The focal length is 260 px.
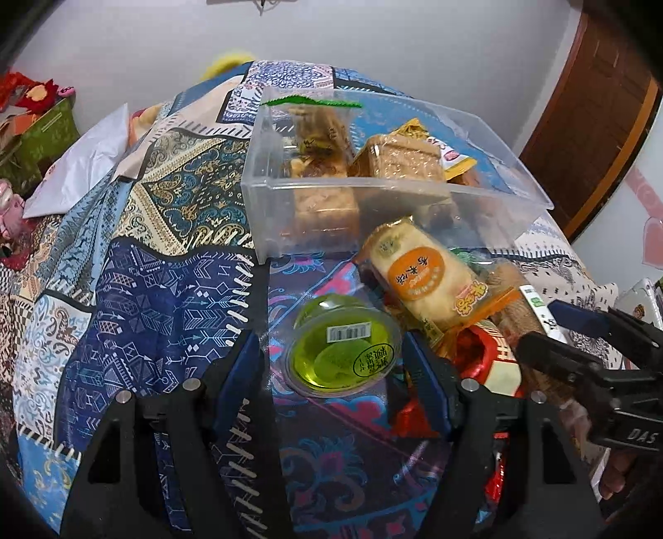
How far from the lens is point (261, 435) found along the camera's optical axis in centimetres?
10.1

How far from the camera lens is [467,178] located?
20.4 centimetres

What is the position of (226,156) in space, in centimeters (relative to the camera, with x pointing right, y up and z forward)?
(-12.2, 12.9, 25.7)

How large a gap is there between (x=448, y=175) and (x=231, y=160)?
223mm

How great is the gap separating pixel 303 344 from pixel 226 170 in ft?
0.70

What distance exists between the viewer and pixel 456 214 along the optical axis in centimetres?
16.2

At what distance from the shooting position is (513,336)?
4.48 inches

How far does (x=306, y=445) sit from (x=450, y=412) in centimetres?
7.5

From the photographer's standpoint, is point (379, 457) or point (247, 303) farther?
point (247, 303)

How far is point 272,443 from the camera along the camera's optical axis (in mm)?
99

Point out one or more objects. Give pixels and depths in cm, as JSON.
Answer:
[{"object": "green jelly cup", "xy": [346, 346], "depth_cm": 10.9}]

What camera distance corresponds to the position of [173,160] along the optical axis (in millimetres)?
236

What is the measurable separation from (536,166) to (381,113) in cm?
202.9

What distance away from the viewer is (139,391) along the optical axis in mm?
99

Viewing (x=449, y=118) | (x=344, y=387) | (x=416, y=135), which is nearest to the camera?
(x=344, y=387)

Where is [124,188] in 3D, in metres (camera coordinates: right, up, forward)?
(-0.223, 0.085, 0.197)

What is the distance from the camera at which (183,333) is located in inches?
5.34

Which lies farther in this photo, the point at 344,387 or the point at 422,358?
the point at 344,387
